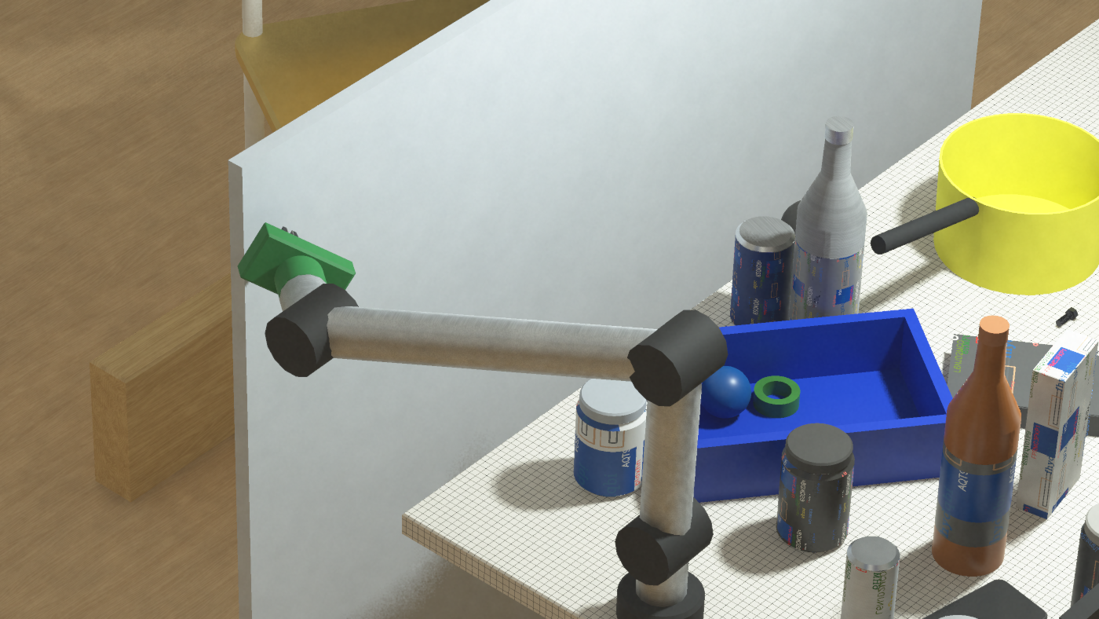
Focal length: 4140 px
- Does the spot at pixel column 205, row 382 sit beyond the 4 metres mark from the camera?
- Yes.
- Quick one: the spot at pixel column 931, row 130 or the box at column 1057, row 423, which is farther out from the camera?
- The spot at pixel column 931, row 130.
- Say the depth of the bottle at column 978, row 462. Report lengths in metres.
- 4.21 metres.
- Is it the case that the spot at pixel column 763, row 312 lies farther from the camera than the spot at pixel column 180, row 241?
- No.
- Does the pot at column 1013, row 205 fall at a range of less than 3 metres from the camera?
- No.
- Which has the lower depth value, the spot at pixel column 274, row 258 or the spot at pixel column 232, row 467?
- The spot at pixel column 274, row 258.
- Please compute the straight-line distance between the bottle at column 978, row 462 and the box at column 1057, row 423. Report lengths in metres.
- 0.13 metres.
